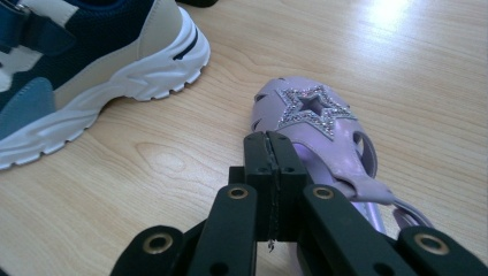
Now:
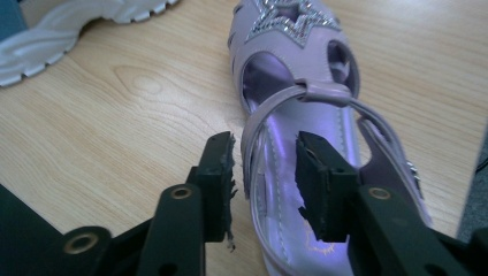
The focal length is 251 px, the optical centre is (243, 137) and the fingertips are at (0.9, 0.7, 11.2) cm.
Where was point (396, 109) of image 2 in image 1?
[406, 183]
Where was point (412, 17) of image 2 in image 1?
[403, 98]
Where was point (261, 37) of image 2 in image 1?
[292, 128]
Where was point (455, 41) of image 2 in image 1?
[443, 119]
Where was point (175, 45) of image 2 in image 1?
[195, 122]
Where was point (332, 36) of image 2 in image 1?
[354, 128]
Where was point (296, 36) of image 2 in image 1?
[324, 129]
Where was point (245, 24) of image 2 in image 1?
[272, 113]
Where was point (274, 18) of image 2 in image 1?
[301, 111]
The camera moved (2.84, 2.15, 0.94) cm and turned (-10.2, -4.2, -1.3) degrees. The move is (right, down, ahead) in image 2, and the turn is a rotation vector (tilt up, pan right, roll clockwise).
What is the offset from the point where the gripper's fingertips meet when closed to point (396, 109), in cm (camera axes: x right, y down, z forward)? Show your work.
Same point in image 1: (406, 183)
Lens distortion: small
Without the rotation = (406, 183) rotated by (10.2, 4.2, 1.3) degrees = (430, 143)
Shift in x = 430 − 396 = 34 px
Pixels from centre = 430 − 243 = 187 px
Depth = (focal length × move right − pixels from centre × move ahead) / shift = (251 × 2.84 − 187 × 0.94) / 34 = (712.84 − 175.78) / 34 = 537.06 / 34 = 15.8 cm
Right of the camera = (x − centre x) × depth / focal length = (396 − 243) × 15.8 / 251 = 9.6 cm
Down from the camera = (y − centre y) × depth / focal length = (109 − 137) × 15.8 / 251 = -1.8 cm
From the fingertips = (right, down, depth) − fingertips = (9.6, -1.8, 15.8) − (0.9, 0.7, 11.2) = (8.7, -2.5, 4.6) cm
Between the fingers? no
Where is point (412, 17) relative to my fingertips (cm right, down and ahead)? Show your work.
Same point in image 1: (403, 98)
Lens distortion: small
Without the rotation = (403, 98) rotated by (10.2, 4.2, 1.3) degrees = (440, 51)
Shift in y = 51 − 17 = 34 px
Pixels from centre = 51 − 137 = -86 px
Depth = (focal length × move down − pixels from centre × move ahead) / shift = (251 × 2.15 − (-86) × 0.94) / 34 = (539.65 − (-80.84)) / 34 = 620.49 / 34 = 18.2 cm
Right of the camera ≈ 12.4 cm
Down from the camera ≈ -8.8 cm
From the fingertips = (right, down, depth) − fingertips = (12.4, -8.8, 18.2) − (0.9, 0.7, 11.2) = (11.5, -9.5, 7.0) cm
Between the fingers? no
